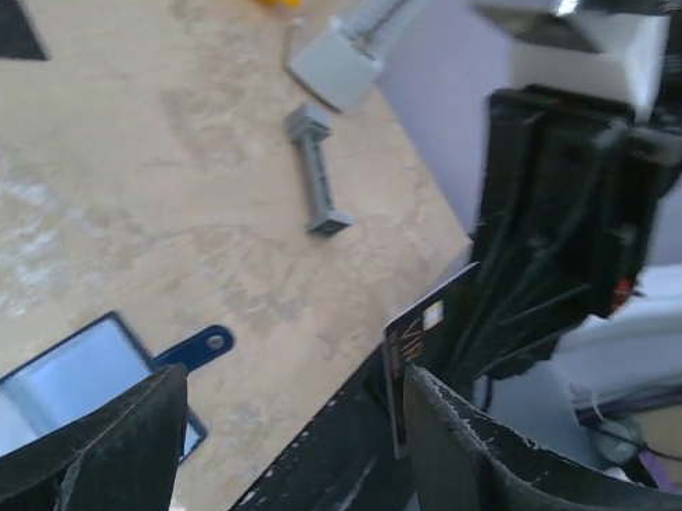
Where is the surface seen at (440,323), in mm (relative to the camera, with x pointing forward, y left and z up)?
(228, -42, -29)

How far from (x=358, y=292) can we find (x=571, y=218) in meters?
0.338

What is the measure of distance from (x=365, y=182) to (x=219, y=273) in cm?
26.6

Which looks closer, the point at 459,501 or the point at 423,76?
the point at 459,501

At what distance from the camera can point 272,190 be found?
19.91 inches

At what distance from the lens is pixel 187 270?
39.7 cm

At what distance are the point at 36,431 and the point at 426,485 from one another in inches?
9.42

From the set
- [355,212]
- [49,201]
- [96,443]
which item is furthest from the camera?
[355,212]

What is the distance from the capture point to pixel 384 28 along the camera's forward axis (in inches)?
23.35

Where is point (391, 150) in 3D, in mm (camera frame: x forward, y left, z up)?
(712, -65, 136)

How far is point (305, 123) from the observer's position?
54.4cm

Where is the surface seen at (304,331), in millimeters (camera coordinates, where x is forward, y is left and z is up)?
(459, 32, -65)

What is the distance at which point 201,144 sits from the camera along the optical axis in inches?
18.26

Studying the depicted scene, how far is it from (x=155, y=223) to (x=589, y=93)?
296 mm

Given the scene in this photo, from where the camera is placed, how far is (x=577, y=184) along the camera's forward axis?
0.675 feet

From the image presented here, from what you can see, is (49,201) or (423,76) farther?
(423,76)

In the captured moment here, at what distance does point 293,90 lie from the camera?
0.602m

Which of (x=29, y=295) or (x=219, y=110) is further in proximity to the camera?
(x=219, y=110)

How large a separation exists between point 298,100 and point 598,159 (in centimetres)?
44.7

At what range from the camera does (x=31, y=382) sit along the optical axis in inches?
10.94

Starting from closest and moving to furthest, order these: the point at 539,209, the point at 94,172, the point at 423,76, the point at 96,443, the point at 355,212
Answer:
1. the point at 96,443
2. the point at 539,209
3. the point at 94,172
4. the point at 355,212
5. the point at 423,76

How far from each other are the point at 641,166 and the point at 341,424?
0.310 meters

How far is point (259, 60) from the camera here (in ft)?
1.901
